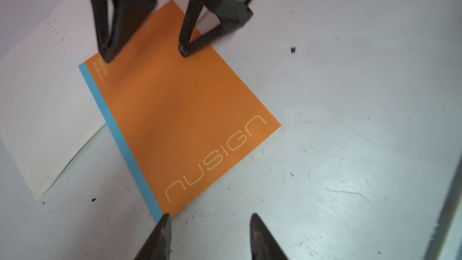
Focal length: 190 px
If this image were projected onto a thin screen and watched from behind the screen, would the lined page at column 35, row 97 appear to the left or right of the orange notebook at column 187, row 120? Right
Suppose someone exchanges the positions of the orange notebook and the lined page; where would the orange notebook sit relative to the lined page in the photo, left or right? Left
